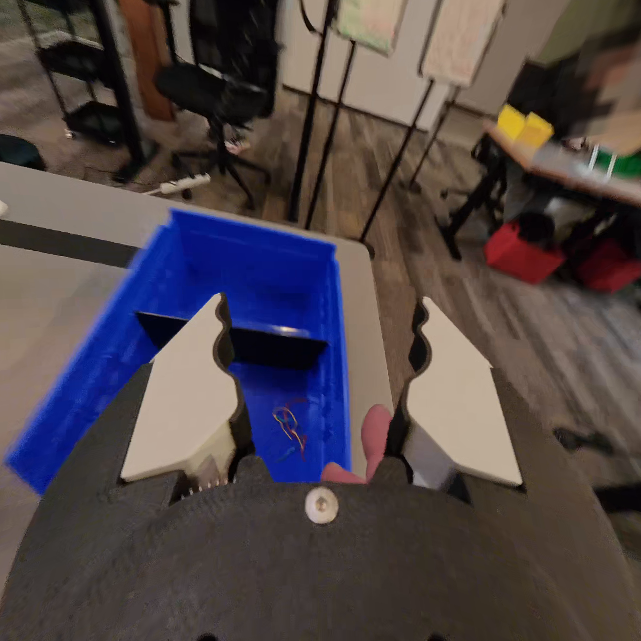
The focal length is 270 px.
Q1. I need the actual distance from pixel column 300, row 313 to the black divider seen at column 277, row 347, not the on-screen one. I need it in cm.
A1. 11 cm

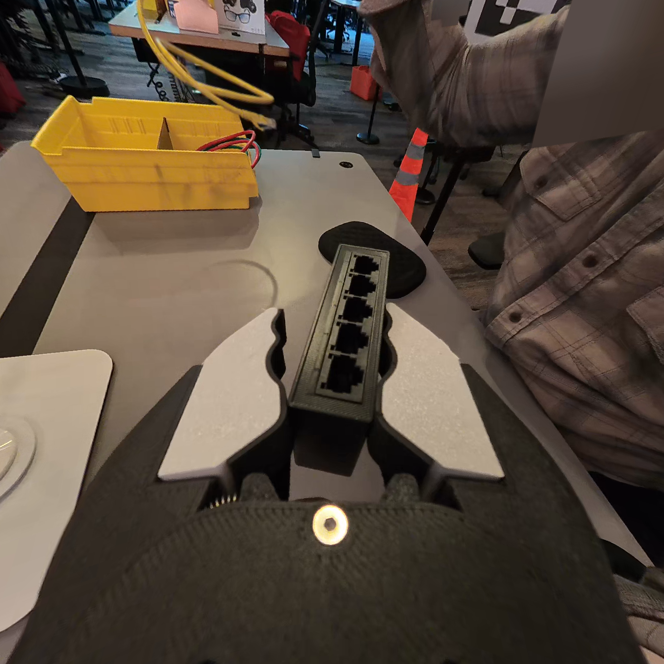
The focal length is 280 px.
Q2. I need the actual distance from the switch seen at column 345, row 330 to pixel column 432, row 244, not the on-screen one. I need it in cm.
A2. 201 cm

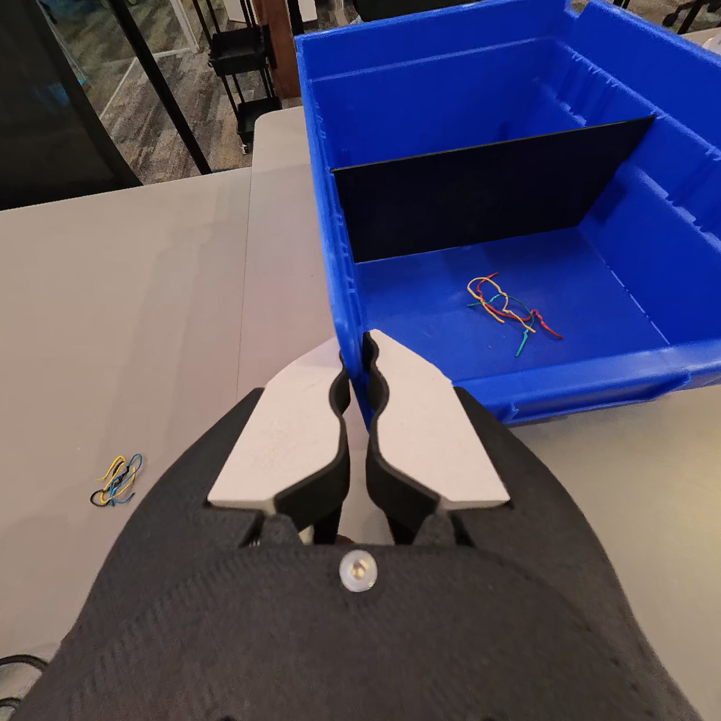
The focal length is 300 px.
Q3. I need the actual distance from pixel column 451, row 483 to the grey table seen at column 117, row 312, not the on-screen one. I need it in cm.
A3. 40 cm

